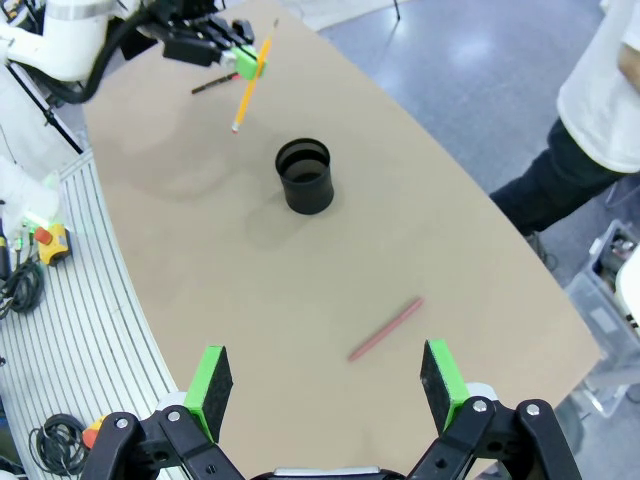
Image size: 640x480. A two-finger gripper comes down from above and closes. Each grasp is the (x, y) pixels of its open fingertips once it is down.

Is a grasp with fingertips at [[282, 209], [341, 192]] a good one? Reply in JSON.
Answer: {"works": false, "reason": "slips"}

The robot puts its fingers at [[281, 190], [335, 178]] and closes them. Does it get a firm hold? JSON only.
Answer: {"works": true}

